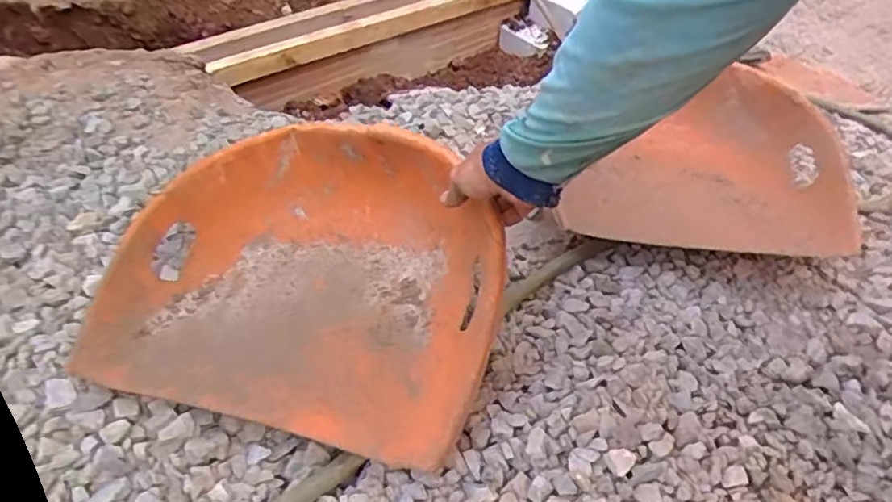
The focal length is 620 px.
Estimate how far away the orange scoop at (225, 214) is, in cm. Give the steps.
Opposite edges: (125, 230), (495, 333)
Physical size ≈ 42.3 cm
Size in pixels = √((495 - 125)² + (333 - 230)²) = 384 px
Depth = focal length · physical size / size in pixels = 620 · 42.3 / 384 = 68.3 cm
